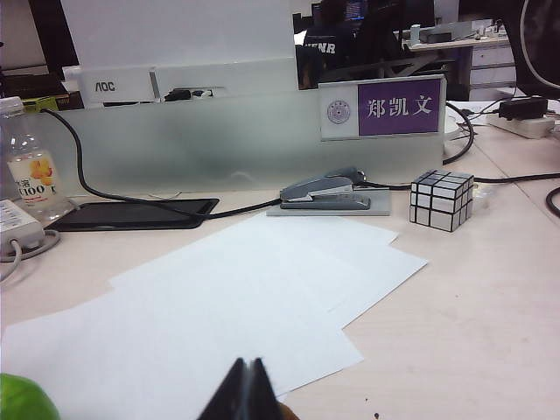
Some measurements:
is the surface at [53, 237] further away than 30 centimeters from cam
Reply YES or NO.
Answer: YES
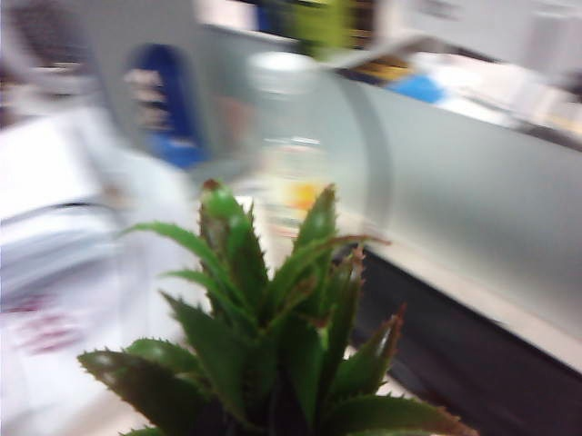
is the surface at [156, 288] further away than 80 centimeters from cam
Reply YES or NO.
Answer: NO
